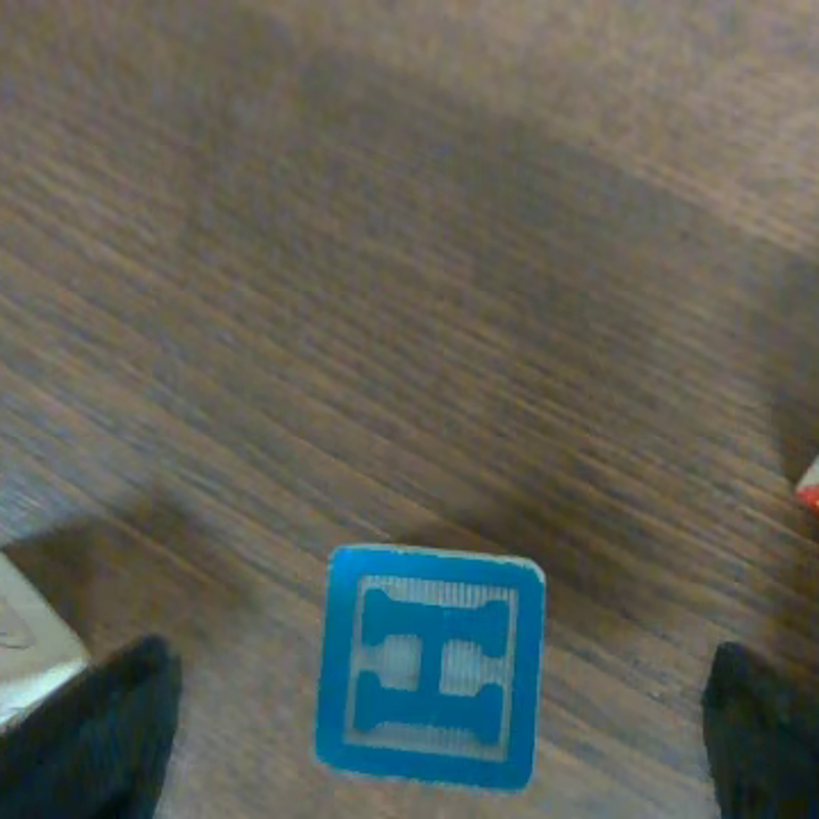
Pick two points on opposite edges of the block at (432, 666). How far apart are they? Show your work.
Real size ≈ 2.9 cm
Edge pixels: (323, 657), (541, 675)
Apparent size = √((541 - 323)² + (675 - 657)²) = 219 px
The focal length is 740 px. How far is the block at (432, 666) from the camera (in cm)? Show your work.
Depth = focal length · real size / apparent size = 740 · 2.9 / 219 = 9.8 cm
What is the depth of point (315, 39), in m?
0.153
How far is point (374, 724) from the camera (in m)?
0.099
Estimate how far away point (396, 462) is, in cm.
13.6
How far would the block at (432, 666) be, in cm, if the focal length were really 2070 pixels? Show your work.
Depth = focal length · real size / apparent size = 2070 · 2.9 / 219 = 27.4 cm
